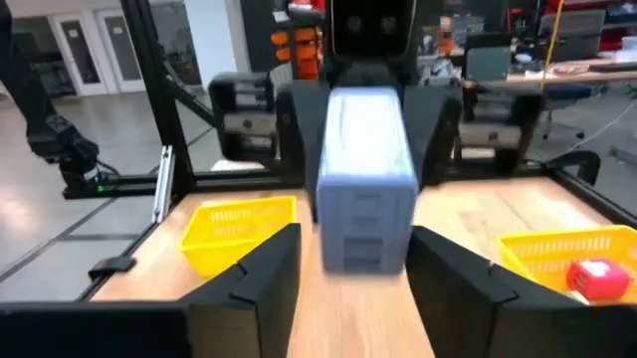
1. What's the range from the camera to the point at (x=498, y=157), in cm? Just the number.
19.0
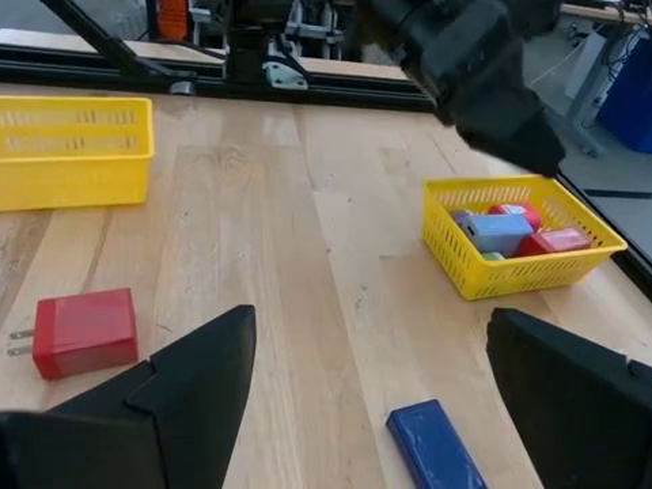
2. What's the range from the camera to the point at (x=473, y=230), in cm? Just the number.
37.7
